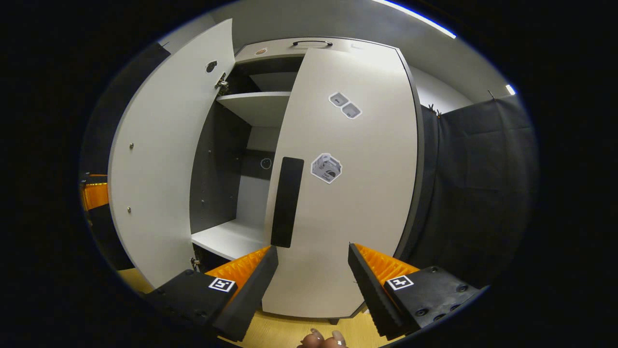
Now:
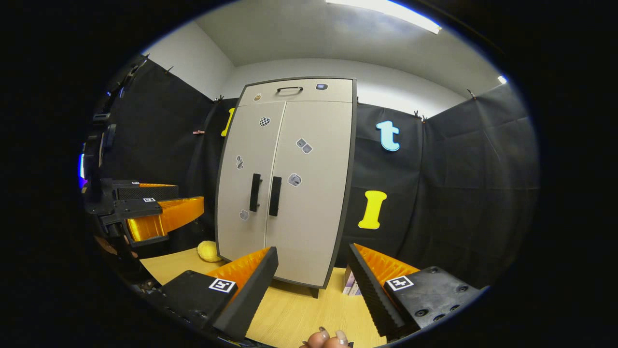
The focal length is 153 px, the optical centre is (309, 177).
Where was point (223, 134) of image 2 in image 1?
hidden
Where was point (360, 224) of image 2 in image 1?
hidden
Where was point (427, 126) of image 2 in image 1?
[442, 122]
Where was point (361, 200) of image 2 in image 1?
hidden
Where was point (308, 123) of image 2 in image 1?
[348, 76]
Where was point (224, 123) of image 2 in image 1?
hidden
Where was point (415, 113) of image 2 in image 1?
[430, 106]
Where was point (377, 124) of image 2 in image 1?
hidden
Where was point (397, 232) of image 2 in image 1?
[412, 237]
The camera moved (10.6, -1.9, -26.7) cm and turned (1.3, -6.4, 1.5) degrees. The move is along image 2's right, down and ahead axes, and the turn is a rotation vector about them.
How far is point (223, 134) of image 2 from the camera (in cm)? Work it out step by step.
Match in image 1: hidden, so can't triangulate
Estimated depth ≈ 108.8 cm
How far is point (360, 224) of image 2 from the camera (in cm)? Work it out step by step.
Match in image 1: hidden, so can't triangulate
Estimated depth ≈ 98.0 cm
